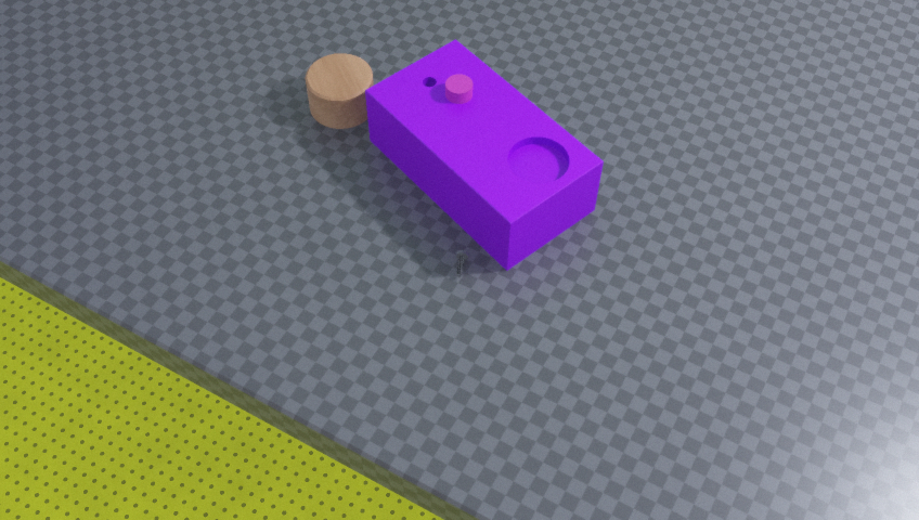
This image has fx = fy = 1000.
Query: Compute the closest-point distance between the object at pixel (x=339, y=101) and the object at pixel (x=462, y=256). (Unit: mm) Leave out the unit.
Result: 121
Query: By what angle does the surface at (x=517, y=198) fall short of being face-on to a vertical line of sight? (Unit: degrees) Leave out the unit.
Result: 0
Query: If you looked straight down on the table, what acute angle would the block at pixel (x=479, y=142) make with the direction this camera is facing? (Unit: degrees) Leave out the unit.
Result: 40
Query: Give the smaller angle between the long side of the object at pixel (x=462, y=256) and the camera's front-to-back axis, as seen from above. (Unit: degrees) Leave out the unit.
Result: 8
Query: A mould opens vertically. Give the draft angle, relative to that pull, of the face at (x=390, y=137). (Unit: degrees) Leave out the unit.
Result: 0
